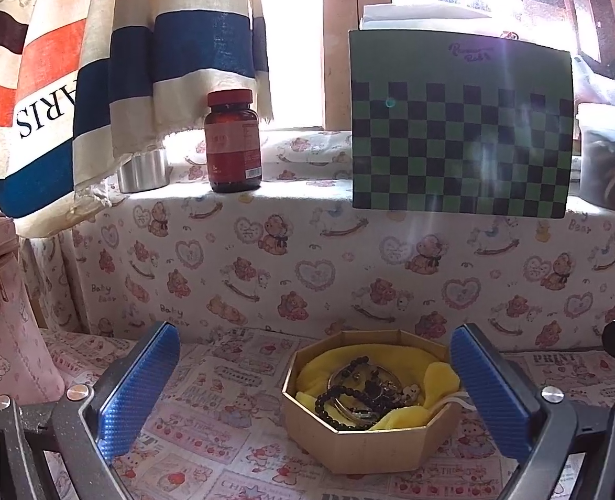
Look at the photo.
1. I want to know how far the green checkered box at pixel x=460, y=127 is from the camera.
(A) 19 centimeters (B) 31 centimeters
(A)
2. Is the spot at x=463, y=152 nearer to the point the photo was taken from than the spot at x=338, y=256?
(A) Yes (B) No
(A)
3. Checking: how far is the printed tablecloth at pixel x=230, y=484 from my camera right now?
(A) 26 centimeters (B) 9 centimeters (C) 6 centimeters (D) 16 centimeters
(D)
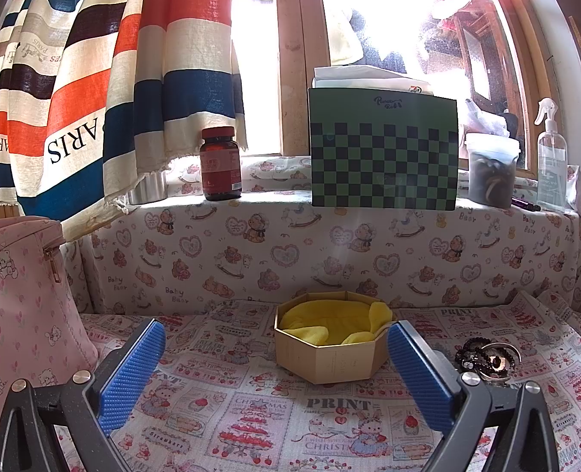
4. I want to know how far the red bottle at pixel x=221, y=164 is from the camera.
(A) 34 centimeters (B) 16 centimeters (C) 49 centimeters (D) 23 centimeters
(A)
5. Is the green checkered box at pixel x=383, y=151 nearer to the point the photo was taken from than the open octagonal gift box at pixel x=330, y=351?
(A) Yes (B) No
(B)
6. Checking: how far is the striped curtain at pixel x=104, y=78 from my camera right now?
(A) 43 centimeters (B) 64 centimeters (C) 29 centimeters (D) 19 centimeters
(C)
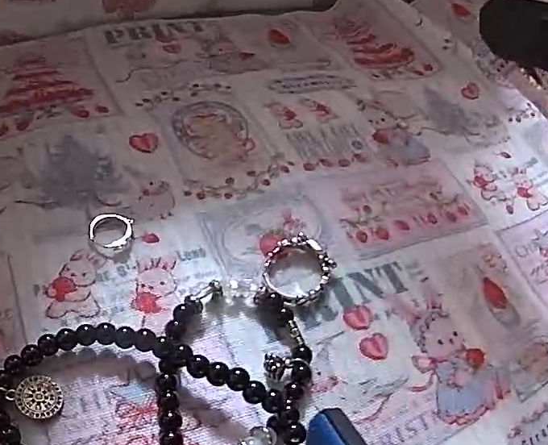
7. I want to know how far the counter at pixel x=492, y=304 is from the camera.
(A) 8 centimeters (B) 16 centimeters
(B)
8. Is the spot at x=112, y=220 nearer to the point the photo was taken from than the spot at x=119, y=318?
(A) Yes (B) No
(B)
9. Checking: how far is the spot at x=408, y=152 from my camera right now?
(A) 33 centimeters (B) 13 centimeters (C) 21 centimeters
(C)
